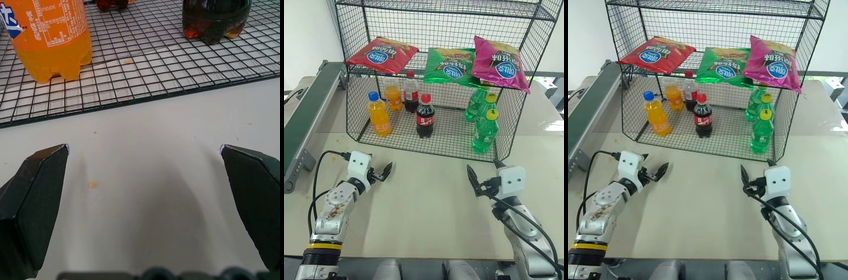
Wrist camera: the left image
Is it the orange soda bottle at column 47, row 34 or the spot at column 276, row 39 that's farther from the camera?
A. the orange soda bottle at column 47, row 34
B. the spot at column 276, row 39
B
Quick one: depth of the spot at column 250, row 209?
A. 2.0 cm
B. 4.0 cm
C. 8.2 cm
C
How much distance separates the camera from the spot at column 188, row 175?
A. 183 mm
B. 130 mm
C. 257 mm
B
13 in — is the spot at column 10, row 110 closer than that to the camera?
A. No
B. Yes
B
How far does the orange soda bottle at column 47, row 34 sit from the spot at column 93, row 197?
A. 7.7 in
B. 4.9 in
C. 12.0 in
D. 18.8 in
B
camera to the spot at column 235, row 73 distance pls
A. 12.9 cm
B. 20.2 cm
B
